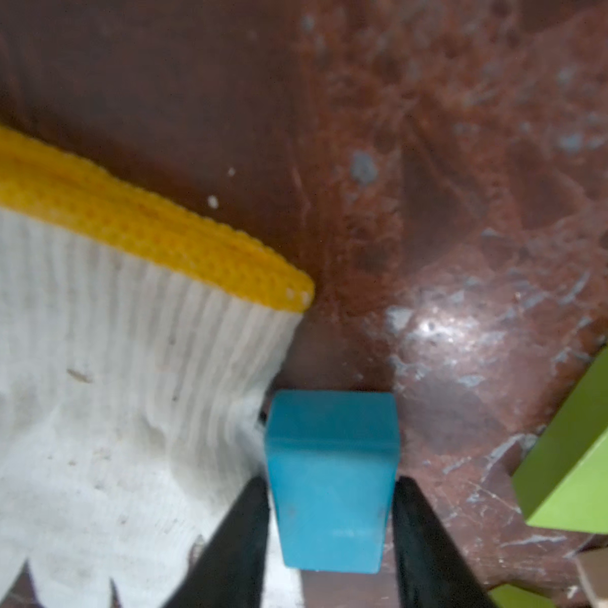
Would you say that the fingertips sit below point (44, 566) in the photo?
no
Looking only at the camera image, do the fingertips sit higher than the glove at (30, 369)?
no
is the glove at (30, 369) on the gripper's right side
no
